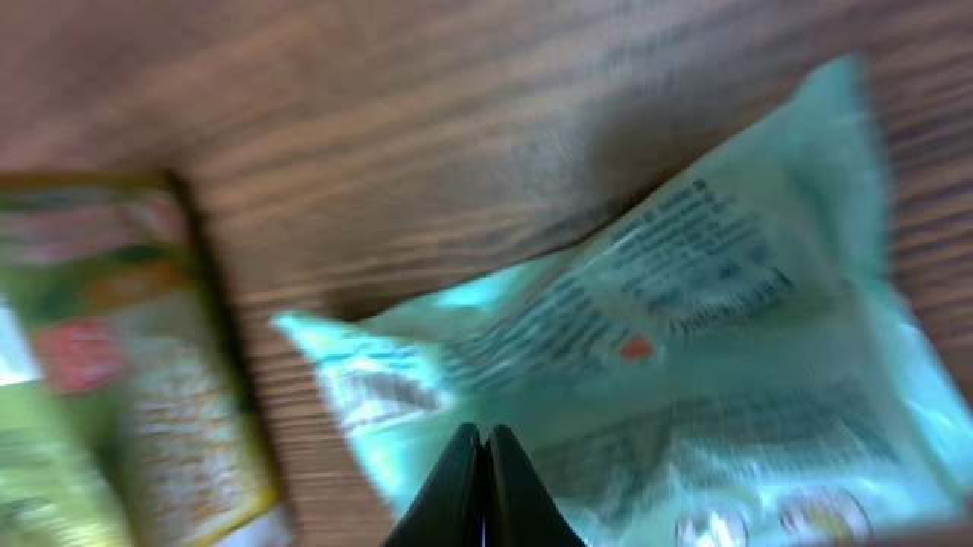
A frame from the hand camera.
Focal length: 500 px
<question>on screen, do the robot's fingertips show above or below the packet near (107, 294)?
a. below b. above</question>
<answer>a</answer>
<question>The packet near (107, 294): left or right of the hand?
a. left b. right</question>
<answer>a</answer>
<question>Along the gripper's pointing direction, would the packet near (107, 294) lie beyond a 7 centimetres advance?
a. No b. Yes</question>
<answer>a</answer>
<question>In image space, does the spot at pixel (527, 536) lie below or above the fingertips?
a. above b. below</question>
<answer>b</answer>
